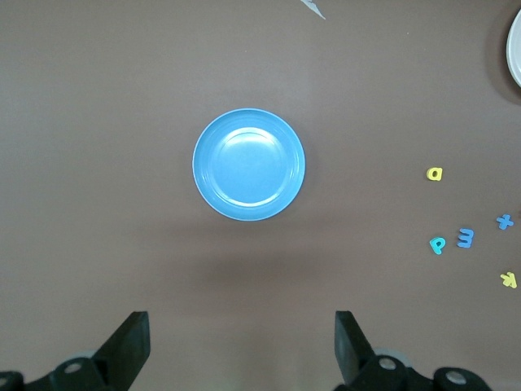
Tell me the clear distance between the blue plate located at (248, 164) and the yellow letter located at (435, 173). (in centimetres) 23.2
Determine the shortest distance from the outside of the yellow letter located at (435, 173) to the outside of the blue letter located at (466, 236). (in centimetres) 10.8
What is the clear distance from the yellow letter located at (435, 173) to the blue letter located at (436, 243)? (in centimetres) 11.1
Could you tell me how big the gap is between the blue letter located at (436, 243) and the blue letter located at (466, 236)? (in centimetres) 2.7
